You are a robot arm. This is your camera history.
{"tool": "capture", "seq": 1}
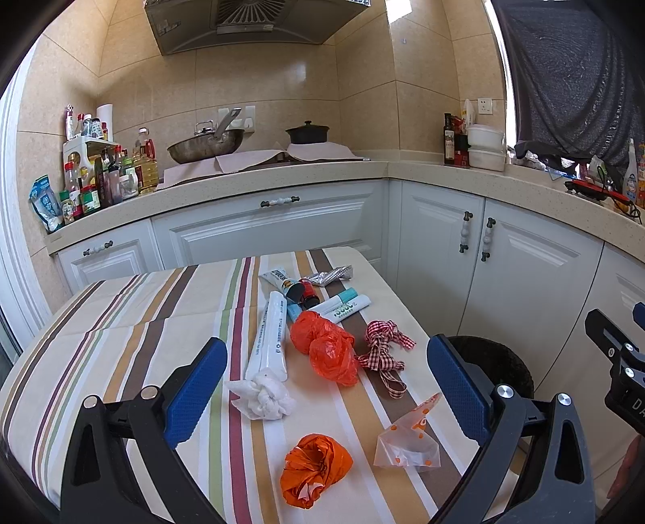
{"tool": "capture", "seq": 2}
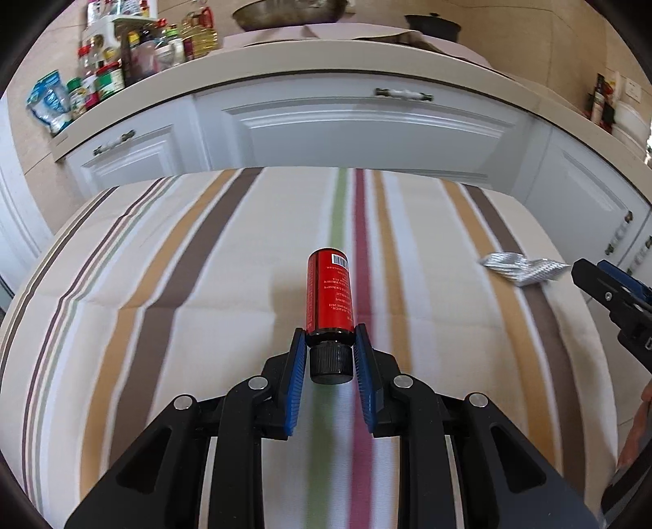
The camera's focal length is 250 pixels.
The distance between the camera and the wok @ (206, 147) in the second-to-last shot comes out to 0.703 metres.
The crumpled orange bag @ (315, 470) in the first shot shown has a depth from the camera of 0.122 metres.
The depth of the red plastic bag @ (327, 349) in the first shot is 0.215 metres.
